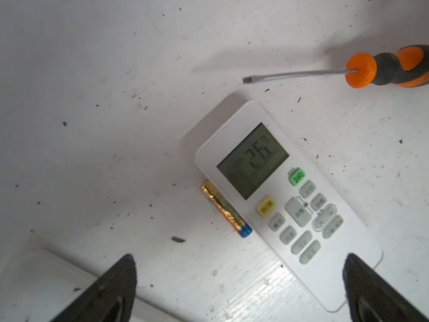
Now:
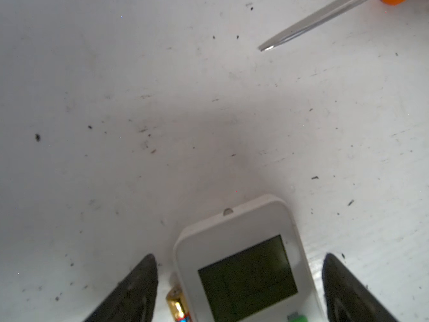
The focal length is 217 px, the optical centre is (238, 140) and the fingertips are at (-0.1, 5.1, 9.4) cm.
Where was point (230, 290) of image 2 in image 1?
[243, 172]
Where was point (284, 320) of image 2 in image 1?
[286, 176]
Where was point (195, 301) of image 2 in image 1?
[221, 186]
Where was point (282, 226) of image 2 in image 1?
[261, 115]
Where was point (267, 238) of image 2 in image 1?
[253, 128]
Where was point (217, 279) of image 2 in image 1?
[231, 168]
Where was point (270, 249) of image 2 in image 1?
[260, 135]
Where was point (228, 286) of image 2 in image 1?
[241, 170]
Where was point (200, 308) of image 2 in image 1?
[227, 189]
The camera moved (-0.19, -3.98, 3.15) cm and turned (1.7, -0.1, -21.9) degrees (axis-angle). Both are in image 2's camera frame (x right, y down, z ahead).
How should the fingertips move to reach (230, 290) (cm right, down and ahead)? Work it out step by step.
Same point in image 1: (243, 172)
Lens distortion: small
With the camera's turn undone = (243, 172) rotated by (-1.7, 0.1, 21.9) degrees = (230, 178)
Disparity in y = 178 − 290 = -112 px
Pixels from centre = 178 − 140 = 38 px
Depth = (focal length × move down − pixels from centre × move ahead) / disparity = (217 × (-3.98) − 38 × 3.15) / (-112) = (-863.66 − 119.7) / (-112) = -983.36 / (-112) = 8.8 cm
Right of the camera ≈ -0.3 cm
Down from the camera ≈ 5.7 cm
Offset = (right, down, depth) − fingertips = (-0.3, 5.7, 8.8) − (-0.1, 5.1, 9.4) = (-0.2, 0.6, -0.6) cm
Between the fingers? yes
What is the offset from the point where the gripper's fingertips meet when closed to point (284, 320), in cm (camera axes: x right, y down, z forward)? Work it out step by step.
Same point in image 1: (286, 176)
Lens distortion: small
With the camera's turn undone = (286, 176) rotated by (-1.7, 0.1, 21.9) degrees = (268, 198)
Disparity in y = 198 − 320 = -122 px
Pixels from centre = 198 − 140 = 58 px
Depth = (focal length × move down − pixels from centre × move ahead) / disparity = (217 × (-3.98) − 58 × 3.15) / (-122) = (-863.66 − 182.7) / (-122) = -1046.36 / (-122) = 8.6 cm
Right of the camera ≈ 1.8 cm
Down from the camera ≈ 6.7 cm
Offset = (right, down, depth) − fingertips = (1.8, 6.7, 8.6) − (-0.1, 5.1, 9.4) = (1.9, 1.6, -0.8) cm
Between the fingers? maybe
